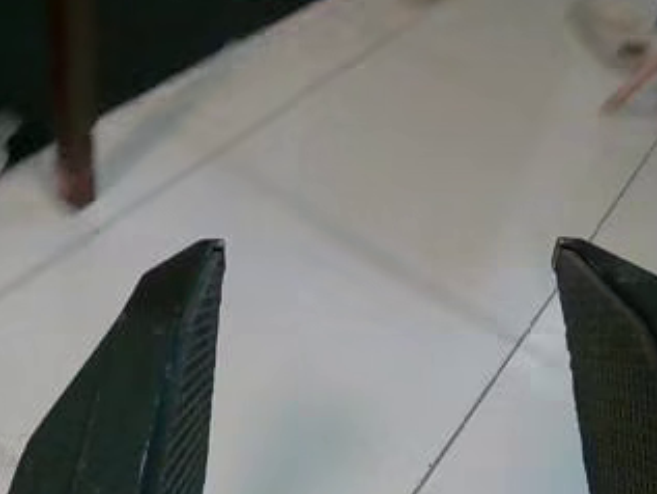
Input: Checking: how far is the surface at column 108, row 148 from my camera right now? Tell me briefly.
Output: Roughly 1.227 m.
Input: Find out if the surface at column 77, row 196 is farther than 2 m from the camera
(Y/N)
Output: N.
Input: Check which of the surface at column 127, row 438 and the surface at column 496, row 368 is farther from the camera. Tell me briefly.
Output: The surface at column 496, row 368, by depth.
Input: Find the real distance, not the image one, between the surface at column 108, row 148 and the surface at column 152, row 378. Tell me briefly.
Output: I get 1.194 m.
Input: 0.16 m — is the surface at column 152, row 378 closer than that to the camera? (Y/N)
Output: Y.
Input: Range to the surface at column 129, row 227? Tell me briefly.
Output: Approximately 1.123 m.
